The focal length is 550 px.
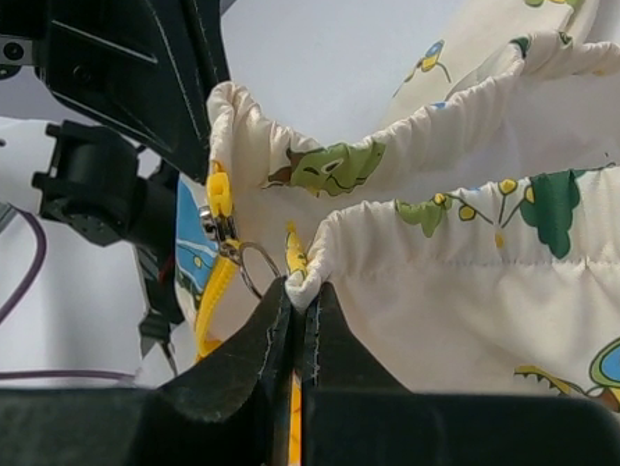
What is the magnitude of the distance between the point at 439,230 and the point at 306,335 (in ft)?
0.262

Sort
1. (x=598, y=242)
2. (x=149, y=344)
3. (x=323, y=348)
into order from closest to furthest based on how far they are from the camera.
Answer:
1. (x=323, y=348)
2. (x=598, y=242)
3. (x=149, y=344)

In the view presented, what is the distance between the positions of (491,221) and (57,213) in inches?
15.05

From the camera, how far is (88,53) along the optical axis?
0.177 metres

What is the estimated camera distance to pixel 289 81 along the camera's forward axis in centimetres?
53.9

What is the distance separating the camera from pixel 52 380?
2.105ft

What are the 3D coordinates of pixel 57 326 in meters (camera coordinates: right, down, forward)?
(-0.309, 0.114, 0.676)

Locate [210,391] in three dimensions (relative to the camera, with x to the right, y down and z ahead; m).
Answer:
(-0.014, 0.022, 0.075)

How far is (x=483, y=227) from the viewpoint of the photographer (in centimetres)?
16.9

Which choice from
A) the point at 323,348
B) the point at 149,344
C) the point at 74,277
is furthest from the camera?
the point at 74,277

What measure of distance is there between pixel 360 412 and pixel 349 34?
0.511m

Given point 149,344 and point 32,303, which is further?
point 32,303

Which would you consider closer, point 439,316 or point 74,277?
point 439,316

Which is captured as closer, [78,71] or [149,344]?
[78,71]

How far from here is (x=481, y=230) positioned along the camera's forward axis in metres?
0.169

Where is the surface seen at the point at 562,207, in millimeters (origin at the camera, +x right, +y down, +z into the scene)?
(79, -8, 168)

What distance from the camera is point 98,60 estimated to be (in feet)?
0.587

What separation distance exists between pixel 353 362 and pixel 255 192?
7.7cm

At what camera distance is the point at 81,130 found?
45.0 centimetres

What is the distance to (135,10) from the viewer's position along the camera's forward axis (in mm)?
163

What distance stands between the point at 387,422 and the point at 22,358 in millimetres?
787

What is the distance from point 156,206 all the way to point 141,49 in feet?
1.147

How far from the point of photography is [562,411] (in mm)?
33
